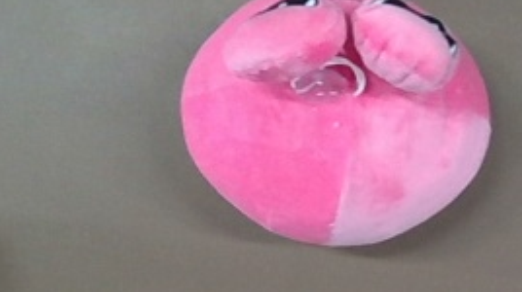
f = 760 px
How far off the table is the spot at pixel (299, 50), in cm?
17.0

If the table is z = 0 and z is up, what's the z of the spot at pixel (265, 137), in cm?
11.6

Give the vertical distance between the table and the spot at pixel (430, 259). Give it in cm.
0.0

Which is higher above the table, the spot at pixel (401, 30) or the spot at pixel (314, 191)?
spot at pixel (401, 30)

